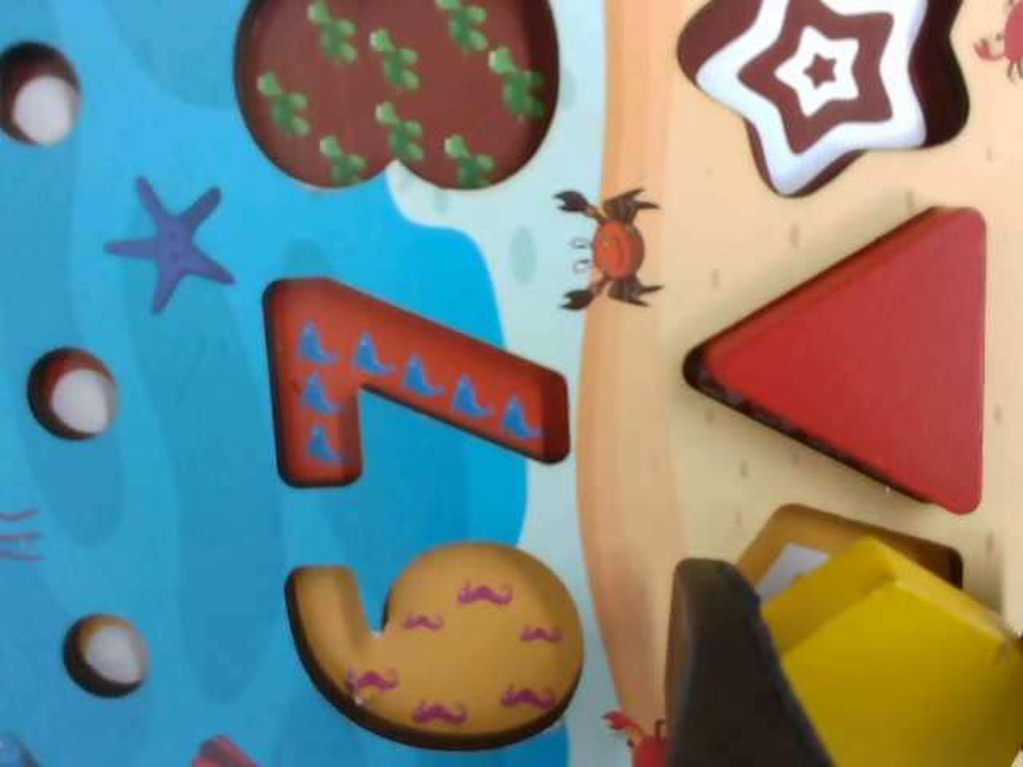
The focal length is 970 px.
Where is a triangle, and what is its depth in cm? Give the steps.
Pixel: (860, 363)
Edge pixels: (688, 355), (983, 361)
Size in pixels = √((983 - 688)² + (361 - 355)²) = 295 px
Physical size ≈ 3.5 cm
Distance = focal length · physical size / size in pixels = 970 · 3.5 / 295 = 11.5 cm
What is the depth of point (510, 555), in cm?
13.1
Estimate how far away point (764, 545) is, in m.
0.128
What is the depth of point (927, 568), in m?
0.128
